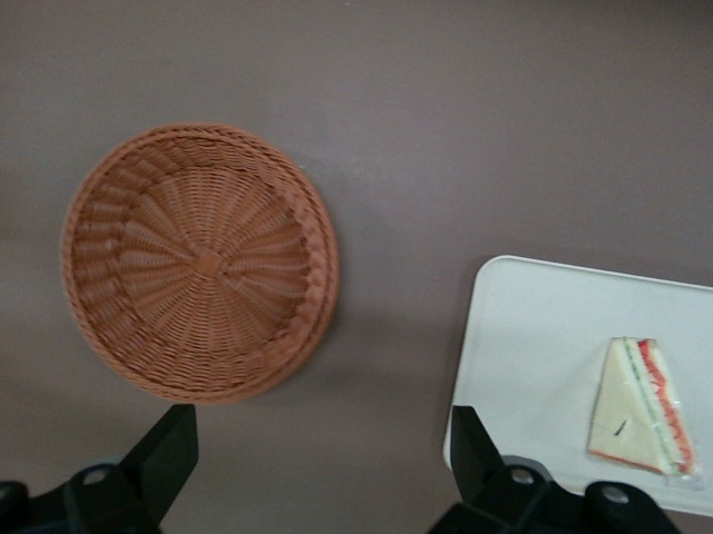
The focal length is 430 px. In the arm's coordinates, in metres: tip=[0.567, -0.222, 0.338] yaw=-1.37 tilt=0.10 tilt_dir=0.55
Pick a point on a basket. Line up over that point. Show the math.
Basket: pixel (201, 261)
Going straight down, the gripper lands at: (357, 298)
Error right in the picture ≈ -0.174 m
Error up in the picture ≈ 0.043 m
Picture right, in the arm's axes = (cos(yaw), sin(yaw)) = (cos(-1.37), sin(-1.37)) = (0.199, -0.980)
Picture up, in the arm's axes = (-sin(yaw), cos(yaw)) = (0.980, 0.199)
Move = error right * picture right + error up * picture up = -0.174 * (0.199, -0.980) + 0.043 * (0.980, 0.199) = (0.008, 0.179) m
Target = tip + move = (0.567, -0.222) + (0.008, 0.179) = (0.575, -0.043) m
Distance to move = sqrt(0.008^2 + 0.179^2) = 0.179 m
Already lined up (within 0.02 m)? 0.179 >= 0.02, so no
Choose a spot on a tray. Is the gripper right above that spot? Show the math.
Tray: pixel (535, 333)
Going straight down, the gripper lands at: (357, 298)
Error right in the picture ≈ 0.204 m
Error up in the picture ≈ -0.042 m
Picture right, in the arm's axes = (cos(yaw), sin(yaw)) = (cos(-1.37), sin(-1.37)) = (0.199, -0.980)
Picture up, in the arm's axes = (-sin(yaw), cos(yaw)) = (0.980, 0.199)
Move = error right * picture right + error up * picture up = 0.204 * (0.199, -0.980) + (-0.042) * (0.980, 0.199) = (-0.001, -0.208) m
Target = tip + move = (0.567, -0.222) + (-0.001, -0.208) = (0.566, -0.430) m
Distance to move = sqrt((-0.001)^2 + (-0.208)^2) = 0.208 m
Lined up (within 0.02 m)? 0.208 >= 0.02, so no
